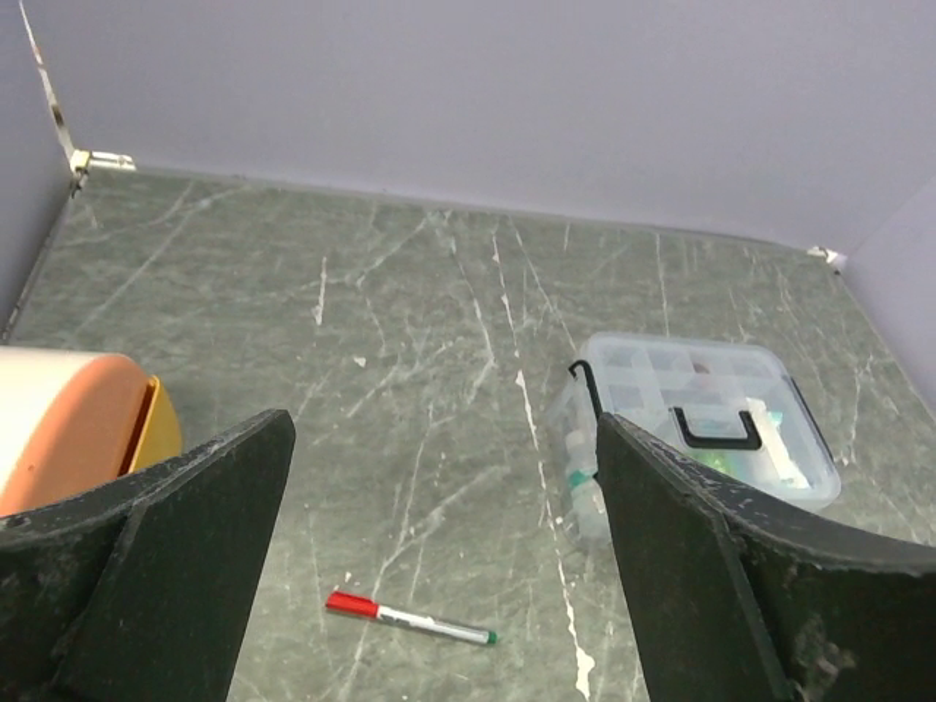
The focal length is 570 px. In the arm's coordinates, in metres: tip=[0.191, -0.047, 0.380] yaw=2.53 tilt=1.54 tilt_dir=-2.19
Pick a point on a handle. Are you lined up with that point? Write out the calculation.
Handle: at (752, 442)
Going straight down, the gripper lands at: (347, 672)
Gap right in the picture ≈ 0.311 m
Gap up in the picture ≈ 0.172 m
Picture right, in the arm's axes = (cos(yaw), sin(yaw)) = (cos(2.53), sin(2.53)) = (-0.819, 0.574)
Picture up, in the arm's axes = (-sin(yaw), cos(yaw)) = (-0.574, -0.819)
Move = gap right × picture right + gap up × picture up = 0.311 × (-0.819, 0.574) + 0.172 × (-0.574, -0.819) = (-0.353, 0.038) m
New position = tip + move = (0.191, -0.047) + (-0.353, 0.038) = (-0.162, -0.009) m
Distance to move = √((-0.353)² + 0.038²) = 0.355 m
Lined up (within 0.02 m)? 0.355 ≥ 0.02, so no
